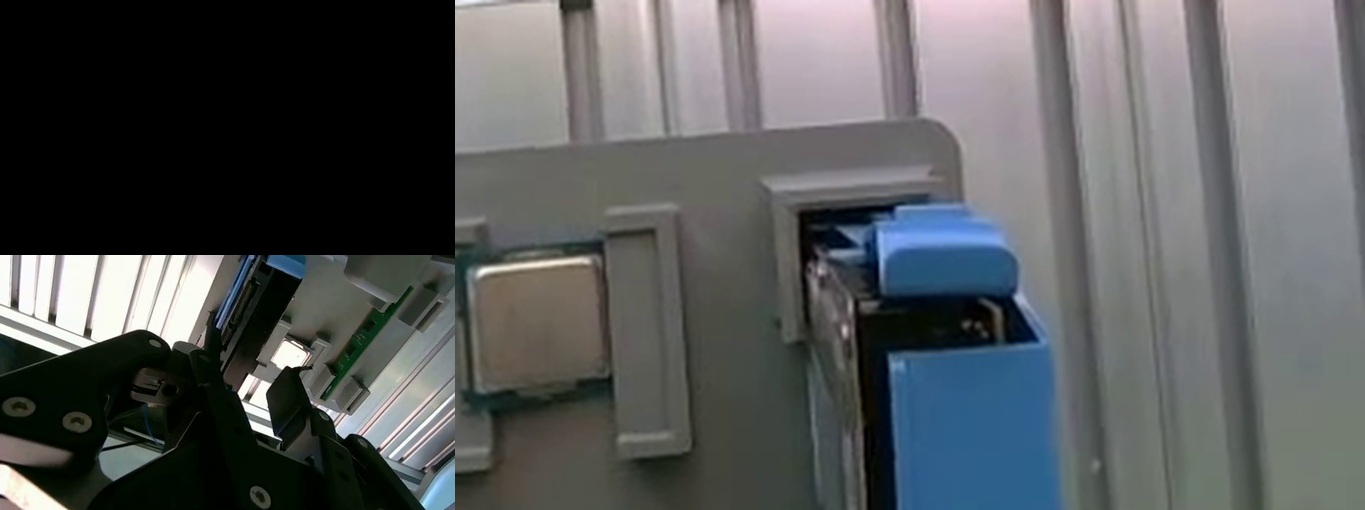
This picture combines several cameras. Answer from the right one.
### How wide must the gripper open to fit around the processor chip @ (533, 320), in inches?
roughly 1.2 inches

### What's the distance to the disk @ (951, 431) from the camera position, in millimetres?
Depth: 148 millimetres.

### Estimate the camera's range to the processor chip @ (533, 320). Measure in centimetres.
28.6 centimetres from the camera.

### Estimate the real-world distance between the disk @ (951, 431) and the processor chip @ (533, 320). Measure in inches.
~6.4 inches

